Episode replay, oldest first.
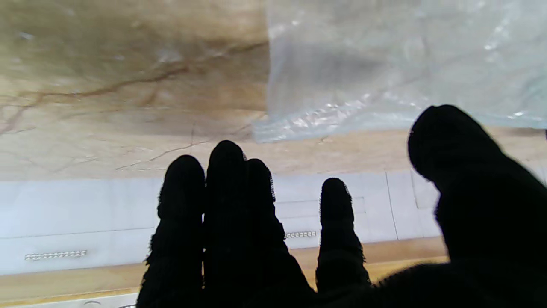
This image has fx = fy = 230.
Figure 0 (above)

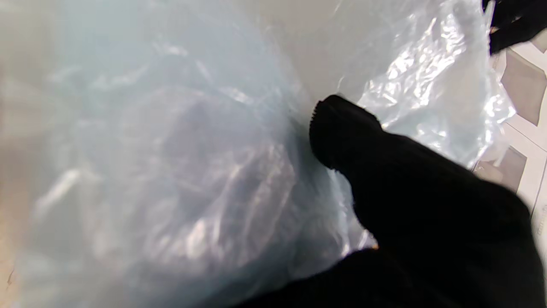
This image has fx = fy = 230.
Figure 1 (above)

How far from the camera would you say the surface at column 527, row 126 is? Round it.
53 centimeters.
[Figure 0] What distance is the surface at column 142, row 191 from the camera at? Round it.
37 centimeters.
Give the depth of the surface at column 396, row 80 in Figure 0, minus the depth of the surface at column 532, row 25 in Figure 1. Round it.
-6 centimeters.
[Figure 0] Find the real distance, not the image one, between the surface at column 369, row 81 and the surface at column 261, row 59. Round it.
6 centimeters.
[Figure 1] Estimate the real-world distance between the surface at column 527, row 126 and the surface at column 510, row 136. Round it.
6 centimeters.
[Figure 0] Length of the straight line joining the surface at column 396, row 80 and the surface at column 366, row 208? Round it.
32 centimeters.
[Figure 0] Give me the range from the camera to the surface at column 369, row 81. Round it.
13 centimeters.
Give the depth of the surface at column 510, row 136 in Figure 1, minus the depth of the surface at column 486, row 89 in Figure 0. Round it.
38 centimeters.
